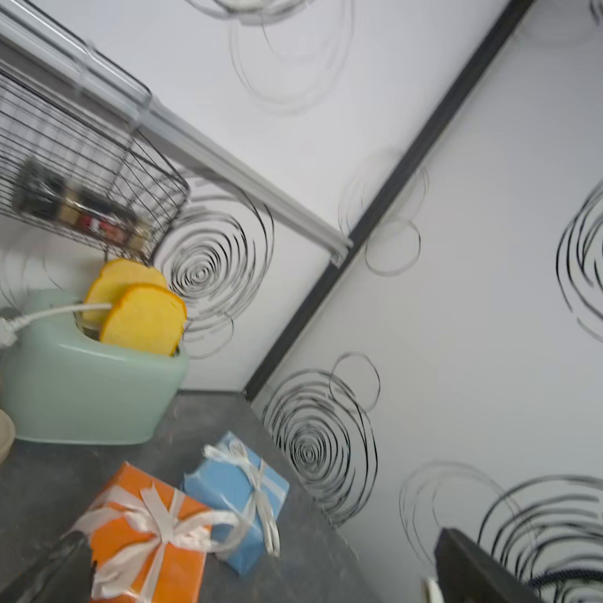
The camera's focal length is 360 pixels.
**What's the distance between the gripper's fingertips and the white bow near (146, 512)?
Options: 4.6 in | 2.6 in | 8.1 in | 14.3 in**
14.3 in

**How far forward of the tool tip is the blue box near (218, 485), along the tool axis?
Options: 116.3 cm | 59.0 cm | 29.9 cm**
29.9 cm

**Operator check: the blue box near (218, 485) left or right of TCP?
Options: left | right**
left

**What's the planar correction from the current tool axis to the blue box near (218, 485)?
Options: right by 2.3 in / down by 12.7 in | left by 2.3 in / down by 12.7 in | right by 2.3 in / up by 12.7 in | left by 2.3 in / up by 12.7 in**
left by 2.3 in / down by 12.7 in

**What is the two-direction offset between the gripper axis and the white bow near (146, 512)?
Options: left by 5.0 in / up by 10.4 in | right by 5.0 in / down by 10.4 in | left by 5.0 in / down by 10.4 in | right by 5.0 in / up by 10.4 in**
left by 5.0 in / down by 10.4 in

